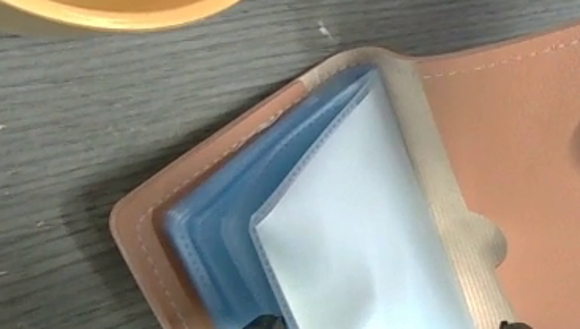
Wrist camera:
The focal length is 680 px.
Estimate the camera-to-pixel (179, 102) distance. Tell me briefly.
Roughly 0.156 meters from the viewpoint.
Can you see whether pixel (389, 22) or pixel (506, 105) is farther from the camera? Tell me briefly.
Pixel (389, 22) is further away.
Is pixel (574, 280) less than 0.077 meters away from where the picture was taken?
nope
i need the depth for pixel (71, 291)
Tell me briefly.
Pixel (71, 291) sits about 0.145 meters away.
